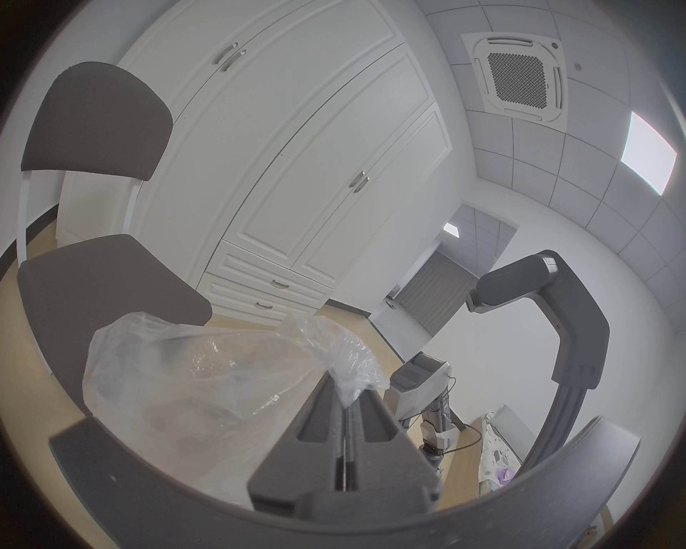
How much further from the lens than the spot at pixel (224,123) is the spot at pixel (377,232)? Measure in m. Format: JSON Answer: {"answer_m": 0.71}
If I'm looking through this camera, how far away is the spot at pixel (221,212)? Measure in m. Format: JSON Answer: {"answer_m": 0.66}
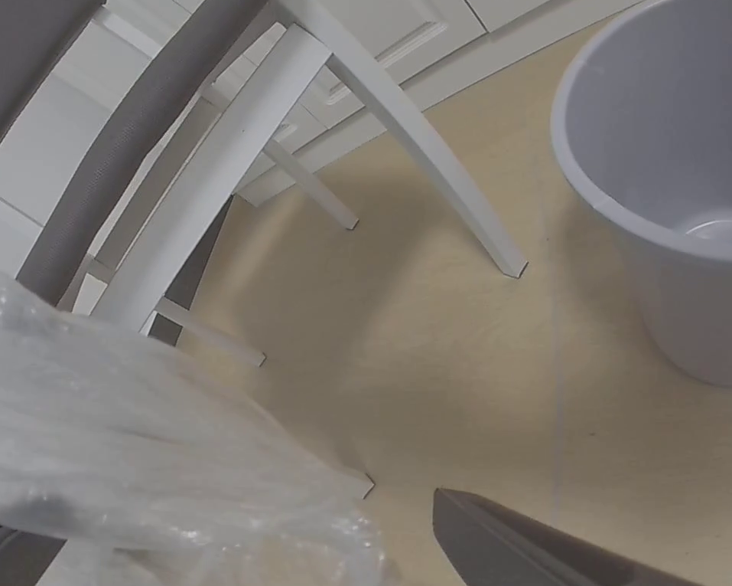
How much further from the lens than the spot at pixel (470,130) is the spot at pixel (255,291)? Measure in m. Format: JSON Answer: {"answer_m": 0.22}
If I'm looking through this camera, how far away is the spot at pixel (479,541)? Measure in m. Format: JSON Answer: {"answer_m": 0.08}
